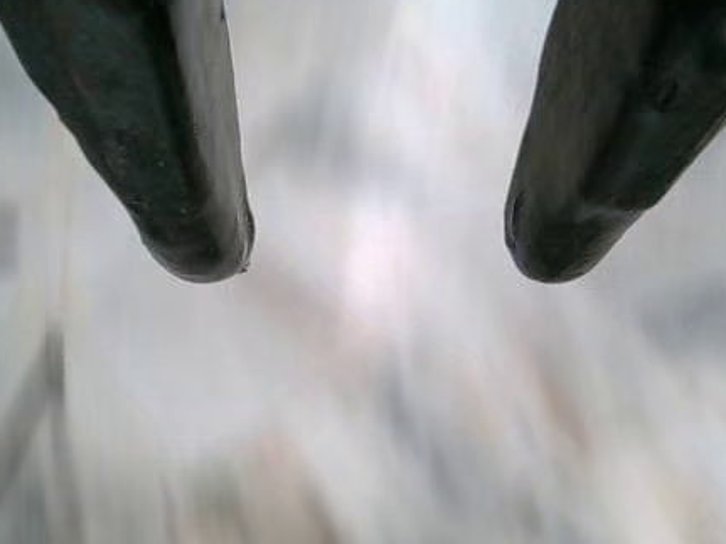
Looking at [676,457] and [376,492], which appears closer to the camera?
[676,457]

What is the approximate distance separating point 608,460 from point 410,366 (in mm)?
300

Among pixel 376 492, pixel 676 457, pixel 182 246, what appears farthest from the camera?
pixel 376 492

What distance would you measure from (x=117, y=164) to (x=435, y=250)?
0.805 meters

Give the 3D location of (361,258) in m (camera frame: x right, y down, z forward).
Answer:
(-0.002, -0.017, 0.887)

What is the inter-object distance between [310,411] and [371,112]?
1.428ft

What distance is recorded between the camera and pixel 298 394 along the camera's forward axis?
0.976 m

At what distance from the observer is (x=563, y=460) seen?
3.006 feet

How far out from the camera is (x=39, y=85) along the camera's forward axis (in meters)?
0.062

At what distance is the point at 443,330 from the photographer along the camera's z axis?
89.3 centimetres

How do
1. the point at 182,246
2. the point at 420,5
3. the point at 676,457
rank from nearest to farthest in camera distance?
the point at 182,246, the point at 420,5, the point at 676,457

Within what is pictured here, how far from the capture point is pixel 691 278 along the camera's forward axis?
828 millimetres

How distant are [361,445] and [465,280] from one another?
0.305m

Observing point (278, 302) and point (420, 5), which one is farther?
point (278, 302)

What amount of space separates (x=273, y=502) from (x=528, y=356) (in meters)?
0.481

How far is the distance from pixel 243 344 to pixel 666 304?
568 mm

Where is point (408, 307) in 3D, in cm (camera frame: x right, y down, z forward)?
(6.0, 4.7, 89.3)

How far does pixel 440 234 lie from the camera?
2.813ft

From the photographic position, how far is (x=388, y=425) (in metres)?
0.963

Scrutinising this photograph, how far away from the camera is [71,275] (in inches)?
36.87

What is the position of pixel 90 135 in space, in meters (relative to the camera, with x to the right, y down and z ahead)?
(-0.026, -0.013, 0.064)

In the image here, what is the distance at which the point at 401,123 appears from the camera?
83.5cm

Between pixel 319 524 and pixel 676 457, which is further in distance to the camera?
pixel 319 524
